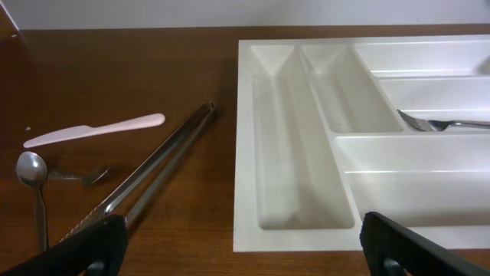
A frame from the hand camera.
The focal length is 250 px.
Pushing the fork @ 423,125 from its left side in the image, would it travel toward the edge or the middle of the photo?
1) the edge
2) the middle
1) the edge

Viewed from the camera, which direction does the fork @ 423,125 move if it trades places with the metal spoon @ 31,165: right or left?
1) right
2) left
2) left

